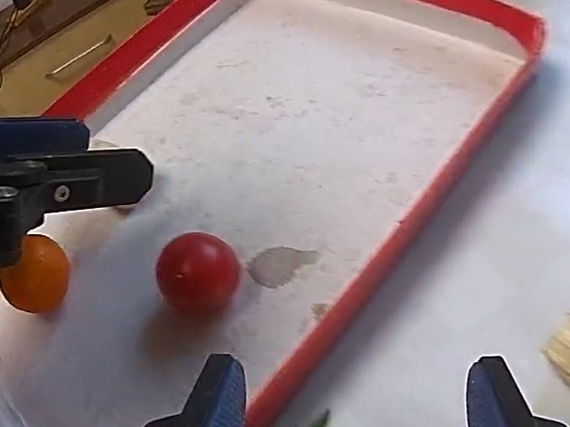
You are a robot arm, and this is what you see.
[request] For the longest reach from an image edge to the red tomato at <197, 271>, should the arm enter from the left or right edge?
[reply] right
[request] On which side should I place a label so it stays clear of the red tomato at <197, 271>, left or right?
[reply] right
